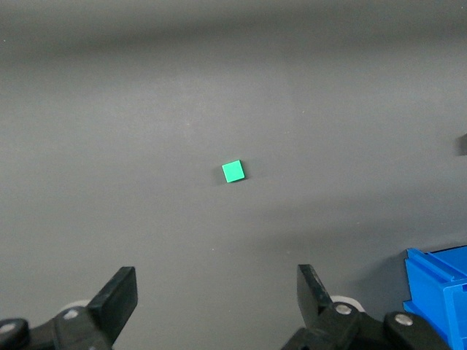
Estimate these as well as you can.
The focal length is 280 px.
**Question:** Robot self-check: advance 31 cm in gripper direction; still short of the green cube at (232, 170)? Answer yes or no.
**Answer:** yes

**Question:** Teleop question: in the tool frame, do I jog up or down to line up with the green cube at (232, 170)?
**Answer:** up

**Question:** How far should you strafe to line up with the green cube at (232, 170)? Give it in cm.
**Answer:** 0.3 right

